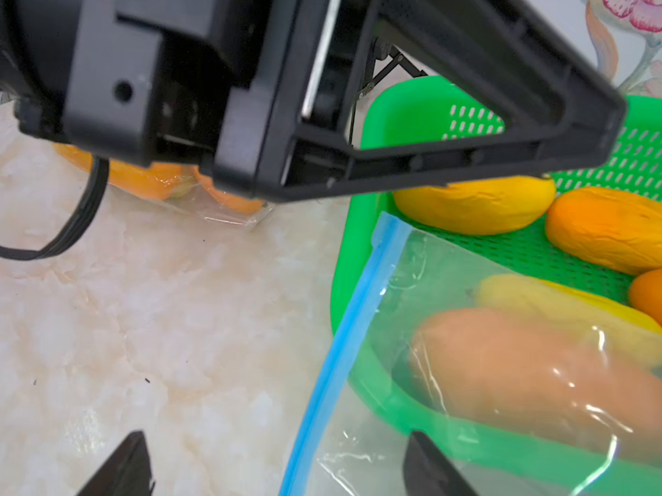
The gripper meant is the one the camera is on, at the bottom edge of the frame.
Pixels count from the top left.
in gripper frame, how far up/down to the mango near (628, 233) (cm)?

You'd move 3.4cm down.

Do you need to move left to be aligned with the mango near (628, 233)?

no

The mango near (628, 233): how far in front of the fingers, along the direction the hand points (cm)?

Still 19.0cm.

